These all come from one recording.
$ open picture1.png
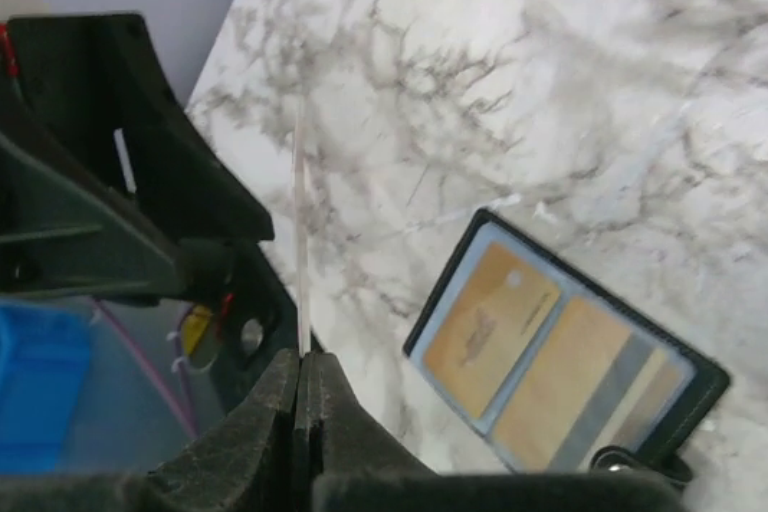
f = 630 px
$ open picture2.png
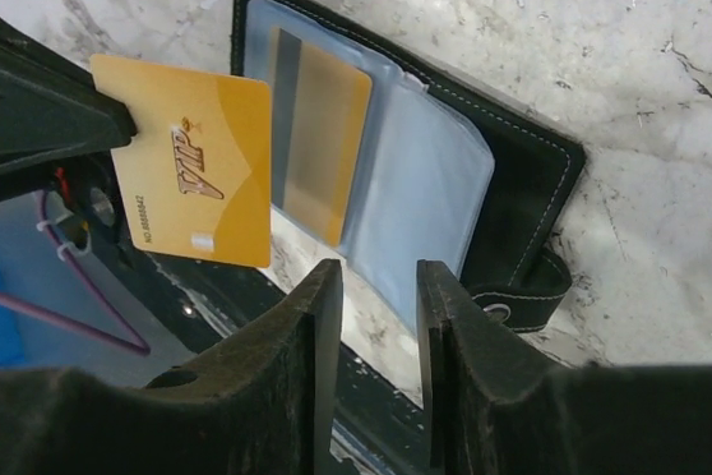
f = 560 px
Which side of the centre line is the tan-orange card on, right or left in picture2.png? Left
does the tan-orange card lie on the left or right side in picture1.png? Right
